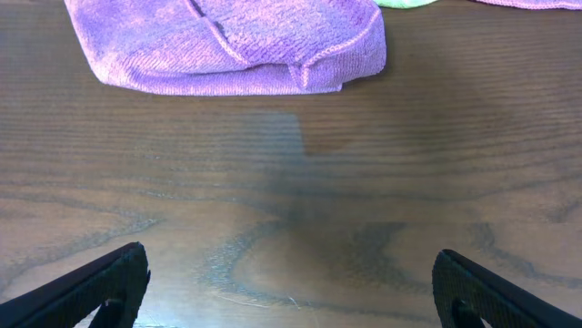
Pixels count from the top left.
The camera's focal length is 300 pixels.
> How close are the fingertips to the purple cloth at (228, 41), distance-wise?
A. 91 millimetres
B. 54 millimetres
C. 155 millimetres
C.
